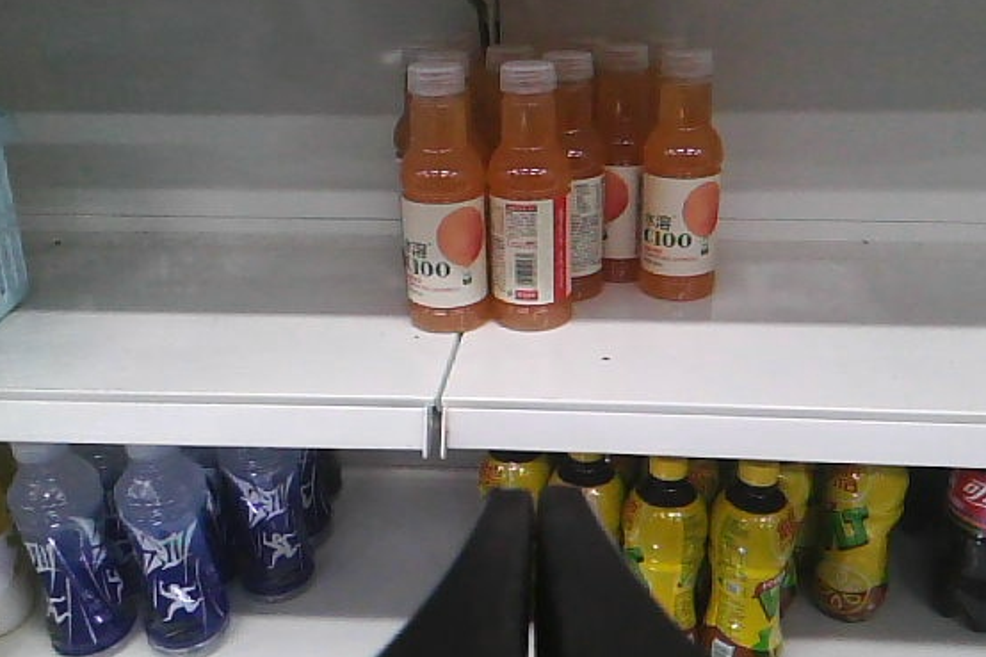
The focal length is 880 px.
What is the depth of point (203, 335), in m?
0.676
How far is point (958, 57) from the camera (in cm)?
78.6
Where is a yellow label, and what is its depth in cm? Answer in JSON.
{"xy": [750, 545], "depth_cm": 67.7}
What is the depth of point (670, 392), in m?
0.587
